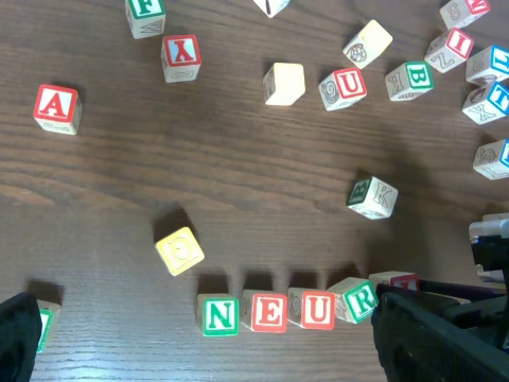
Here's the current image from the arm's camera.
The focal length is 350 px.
Question: What's the remaining forward stroke to the yellow-sided cube at <178, 248>, in cm? Roughly is fine.
Answer: 16 cm.

Question: tool tip to the pale cube at <372, 40>, distance please
(Unit: cm) Roughly is fine.
Answer: 36 cm.

Question: What is the lateral distance, with direction, from the gripper tips to the blue-lettered cube at <499, 162>, in cm? Roughly is fine.
Answer: Right by 31 cm.

Question: how much left or right till im lined up with the yellow-sided cube at <178, 248>
(Unit: cm) Roughly is fine.
Answer: Left by 2 cm.

Question: What's the camera's distance to the blue-lettered cube at <499, 162>, in cm? Roughly is fine.
Answer: 36 cm.

